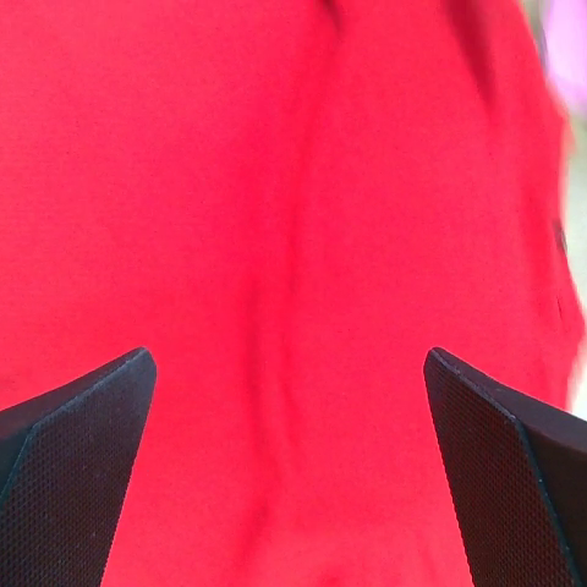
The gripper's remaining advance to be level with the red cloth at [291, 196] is 15.3cm.
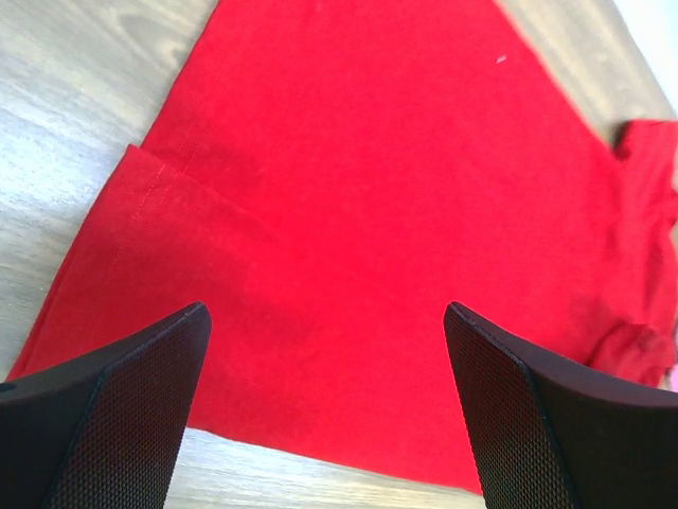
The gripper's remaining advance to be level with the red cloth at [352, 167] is 11.9cm.
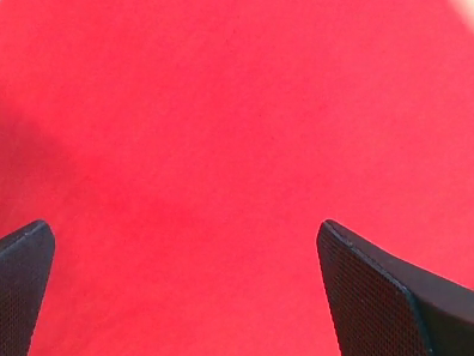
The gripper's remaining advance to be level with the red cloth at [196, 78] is 10.6cm.
